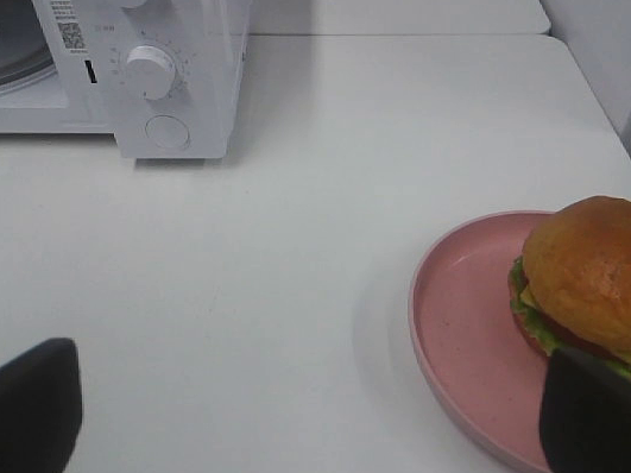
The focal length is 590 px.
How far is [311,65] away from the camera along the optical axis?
644 millimetres

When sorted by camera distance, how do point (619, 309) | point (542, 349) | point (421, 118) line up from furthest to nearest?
point (421, 118)
point (542, 349)
point (619, 309)

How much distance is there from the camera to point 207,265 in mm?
461

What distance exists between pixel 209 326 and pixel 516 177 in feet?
0.952

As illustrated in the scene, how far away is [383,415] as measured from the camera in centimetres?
37.5

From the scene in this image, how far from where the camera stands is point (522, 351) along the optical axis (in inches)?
15.60

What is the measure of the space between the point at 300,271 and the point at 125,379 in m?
0.145

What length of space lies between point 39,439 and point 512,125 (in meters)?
0.537

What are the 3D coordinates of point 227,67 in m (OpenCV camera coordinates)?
(-0.077, -0.148, 0.520)

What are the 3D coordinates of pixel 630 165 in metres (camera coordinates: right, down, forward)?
(0.274, -0.062, 0.521)

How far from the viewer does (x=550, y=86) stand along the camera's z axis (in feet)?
1.983

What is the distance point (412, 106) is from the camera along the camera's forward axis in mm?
590

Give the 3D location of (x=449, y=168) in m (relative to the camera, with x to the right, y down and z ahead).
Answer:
(0.119, -0.061, 0.528)

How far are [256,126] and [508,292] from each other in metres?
0.287

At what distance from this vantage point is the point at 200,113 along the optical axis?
0.490 metres

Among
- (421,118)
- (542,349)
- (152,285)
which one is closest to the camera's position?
(542,349)

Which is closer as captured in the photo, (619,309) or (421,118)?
(619,309)

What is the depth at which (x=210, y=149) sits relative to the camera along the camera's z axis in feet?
1.704

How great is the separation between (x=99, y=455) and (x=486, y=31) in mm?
582

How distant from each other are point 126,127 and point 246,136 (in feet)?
0.378

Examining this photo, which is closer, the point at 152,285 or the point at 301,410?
the point at 301,410

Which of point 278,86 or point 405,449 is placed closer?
point 405,449

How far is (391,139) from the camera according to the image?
1.830ft
